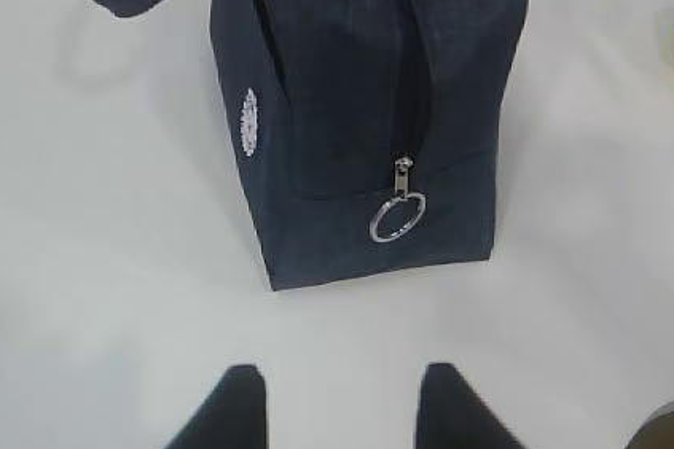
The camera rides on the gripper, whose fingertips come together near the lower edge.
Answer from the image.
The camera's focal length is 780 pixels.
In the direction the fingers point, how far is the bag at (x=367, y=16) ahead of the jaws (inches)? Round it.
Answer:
8 inches.
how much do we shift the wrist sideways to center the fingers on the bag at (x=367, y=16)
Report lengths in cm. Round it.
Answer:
1 centimeter right.
